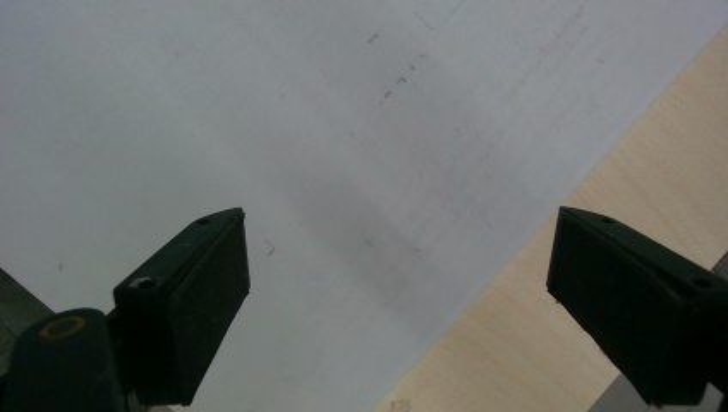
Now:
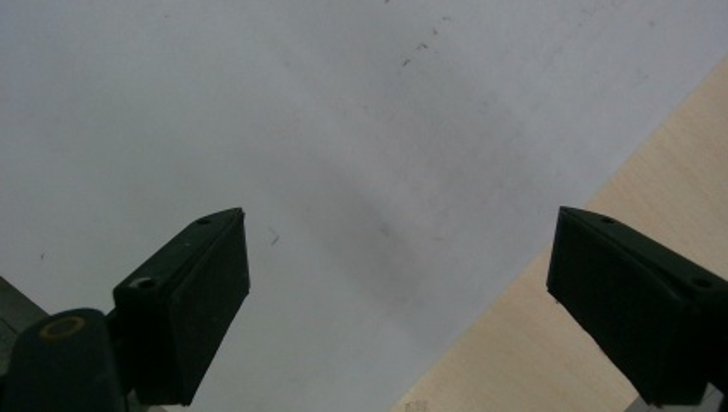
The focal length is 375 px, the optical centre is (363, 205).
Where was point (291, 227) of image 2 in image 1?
[285, 239]
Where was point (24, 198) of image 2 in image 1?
[45, 214]
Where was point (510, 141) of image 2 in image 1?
[480, 162]
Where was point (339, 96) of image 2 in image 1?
[328, 124]
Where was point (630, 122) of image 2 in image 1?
[586, 146]
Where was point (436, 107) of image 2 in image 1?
[415, 133]
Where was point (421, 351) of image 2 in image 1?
[403, 351]
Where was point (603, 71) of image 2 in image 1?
[560, 101]
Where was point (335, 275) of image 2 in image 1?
[325, 283]
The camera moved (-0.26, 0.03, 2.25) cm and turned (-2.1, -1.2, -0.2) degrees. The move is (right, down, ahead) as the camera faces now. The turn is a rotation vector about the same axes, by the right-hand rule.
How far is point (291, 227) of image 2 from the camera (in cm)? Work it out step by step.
Match in image 1: (285, 239)
Lens distortion: small
With the camera's turn undone = (285, 239) rotated by (2.1, 1.2, 0.2) degrees = (293, 225)
Disparity in x = 293 - 291 = 2 px, too small to triangulate
Depth ~ 18.2 cm
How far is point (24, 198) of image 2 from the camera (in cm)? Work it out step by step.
Match in image 1: (45, 214)
Lens distortion: small
With the camera's turn undone = (45, 214) rotated by (2.1, 1.2, 0.2) degrees = (58, 199)
Disparity in x = 58 - 24 = 34 px
Pixels from centre = 58 - 363 = -305 px
Depth = (focal length * move right - pixels from centre * move ahead) / disparity = (375 * (-0.26) - (-305) * 2.25) / 34 = (-97.5 - (-686.25)) / 34 = 588.75 / 34 = 17.3 cm
